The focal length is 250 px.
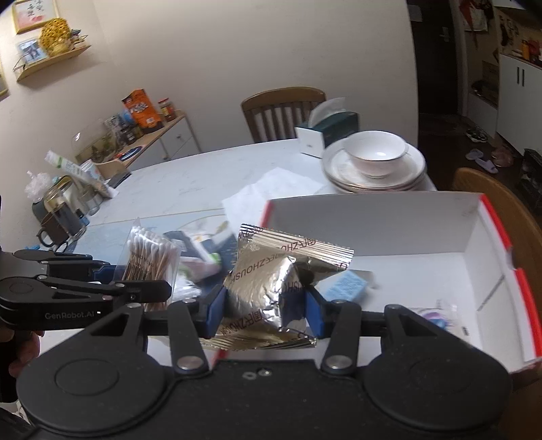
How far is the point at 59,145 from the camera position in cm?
82.7

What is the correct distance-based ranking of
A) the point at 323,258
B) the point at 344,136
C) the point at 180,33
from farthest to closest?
1. the point at 180,33
2. the point at 344,136
3. the point at 323,258

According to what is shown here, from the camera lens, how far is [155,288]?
175mm

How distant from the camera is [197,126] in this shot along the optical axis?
1378mm

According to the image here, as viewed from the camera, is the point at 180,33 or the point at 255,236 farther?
the point at 180,33

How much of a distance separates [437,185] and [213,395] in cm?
190.5

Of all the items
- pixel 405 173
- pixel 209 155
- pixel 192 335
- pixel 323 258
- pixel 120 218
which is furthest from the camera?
pixel 209 155

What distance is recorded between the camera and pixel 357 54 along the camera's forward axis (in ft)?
3.076

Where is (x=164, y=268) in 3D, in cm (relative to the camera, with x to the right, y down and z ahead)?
(-8.2, 3.0, 19.2)

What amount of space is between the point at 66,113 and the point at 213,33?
836 millimetres

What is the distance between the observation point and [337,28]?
2.826 feet

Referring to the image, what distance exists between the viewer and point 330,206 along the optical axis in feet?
0.977

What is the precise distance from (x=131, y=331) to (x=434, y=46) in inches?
125.21

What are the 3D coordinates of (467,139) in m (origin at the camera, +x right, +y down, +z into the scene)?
(1.997, -0.907, 1.770)

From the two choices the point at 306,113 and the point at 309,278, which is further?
the point at 306,113

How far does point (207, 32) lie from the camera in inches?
37.76

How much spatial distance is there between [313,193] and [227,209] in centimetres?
17.5

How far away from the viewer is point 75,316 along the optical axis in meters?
0.106

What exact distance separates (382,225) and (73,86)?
147.7 centimetres

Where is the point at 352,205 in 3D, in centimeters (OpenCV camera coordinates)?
(10.4, -3.1, 28.8)

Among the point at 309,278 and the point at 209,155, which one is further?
the point at 209,155

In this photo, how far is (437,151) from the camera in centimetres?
174.6

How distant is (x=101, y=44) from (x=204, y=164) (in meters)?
1.242
